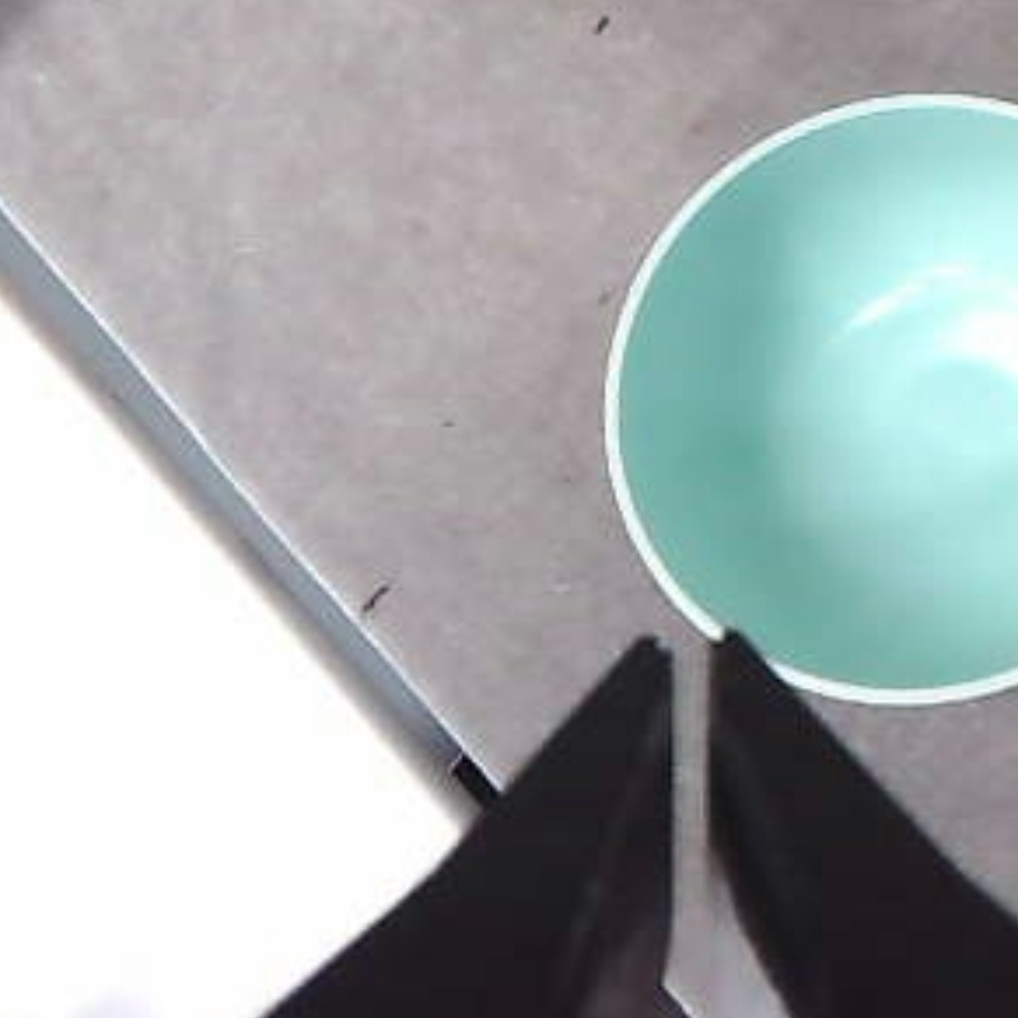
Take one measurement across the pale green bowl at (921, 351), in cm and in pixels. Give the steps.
Actual size ≈ 11.7 cm
Edge pixels: (918, 99), (918, 701)
Size in pixels = 701 − 99 = 602 px
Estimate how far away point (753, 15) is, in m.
0.402
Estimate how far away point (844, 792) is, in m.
0.094
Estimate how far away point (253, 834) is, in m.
0.373
